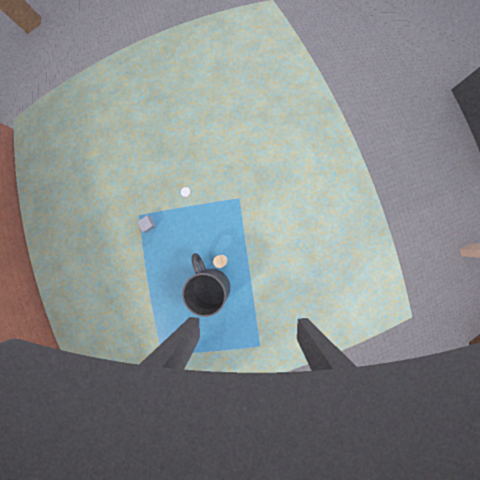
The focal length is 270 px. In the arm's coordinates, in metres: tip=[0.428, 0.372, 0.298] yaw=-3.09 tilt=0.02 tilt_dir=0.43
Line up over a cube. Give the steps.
Cube: at (146, 224)
Where the gripper would land: (252, 268)
Gap right in the picture ≈ -0.215 m
Gap up in the picture ≈ 0.089 m
Picture right, in the arm's axes = (cos(yaw), sin(yaw)) = (cos(-3.09), sin(-3.09)) = (-0.999, -0.052)
Picture up, in the arm's axes = (-sin(yaw), cos(yaw)) = (0.052, -0.999)
Move = gap right * picture right + gap up * picture up = -0.215 * (-0.999, -0.052) + 0.089 * (0.052, -0.999) = (0.219, -0.078) m
Goal = tip + move = (0.428, 0.372) + (0.219, -0.078) = (0.647, 0.294) m
Length of the move = sqrt(0.219^2 + (-0.078)^2) = 0.232 m
Already lined up (within 0.02 m)? 0.232 >= 0.02, so no
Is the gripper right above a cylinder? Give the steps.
Cylinder: at (220, 261)
Where the gripper would land: (252, 268)
Gap right in the picture ≈ -0.060 m
Gap up in the picture ≈ 0.017 m
Picture right, in the arm's axes = (cos(yaw), sin(yaw)) = (cos(-3.09), sin(-3.09)) = (-0.999, -0.052)
Picture up, in the arm's axes = (-sin(yaw), cos(yaw)) = (0.052, -0.999)
Move = gap right * picture right + gap up * picture up = -0.060 * (-0.999, -0.052) + 0.017 * (0.052, -0.999) = (0.061, -0.014) m
Goal = tip + move = (0.428, 0.372) + (0.061, -0.014) = (0.489, 0.358) m
Length of the move = sqrt(0.061^2 + (-0.014)^2) = 0.063 m
Lined up (within 0.02 m)? 0.063 >= 0.02, so no
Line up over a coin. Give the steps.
Coin: at (185, 192)
Where the gripper would land: (252, 268)
Gap right in the picture ≈ -0.139 m
Gap up in the picture ≈ 0.156 m
Picture right, in the arm's axes = (cos(yaw), sin(yaw)) = (cos(-3.09), sin(-3.09)) = (-0.999, -0.052)
Picture up, in the arm's axes = (-sin(yaw), cos(yaw)) = (0.052, -0.999)
Move = gap right * picture right + gap up * picture up = -0.139 * (-0.999, -0.052) + 0.156 * (0.052, -0.999) = (0.147, -0.149) m
Goal = tip + move = (0.428, 0.372) + (0.147, -0.149) = (0.575, 0.223) m
Length of the move = sqrt(0.147^2 + (-0.149)^2) = 0.209 m
Already lined up (within 0.02 m)? 0.209 >= 0.02, so no
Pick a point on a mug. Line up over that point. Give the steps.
Mug: at (205, 289)
Where the gripper would land: (252, 268)
Gap right in the picture ≈ -0.095 m
Gap up in the picture ≈ -0.043 m
Picture right, in the arm's axes = (cos(yaw), sin(yaw)) = (cos(-3.09), sin(-3.09)) = (-0.999, -0.052)
Picture up, in the arm's axes = (-sin(yaw), cos(yaw)) = (0.052, -0.999)
Move = gap right * picture right + gap up * picture up = -0.095 * (-0.999, -0.052) + (-0.043) * (0.052, -0.999) = (0.093, 0.048) m
Goal = tip + move = (0.428, 0.372) + (0.093, 0.048) = (0.521, 0.420) m
Length of the move = sqrt(0.093^2 + 0.048^2) = 0.105 m
Already lined up (within 0.02 m)? 0.105 >= 0.02, so no
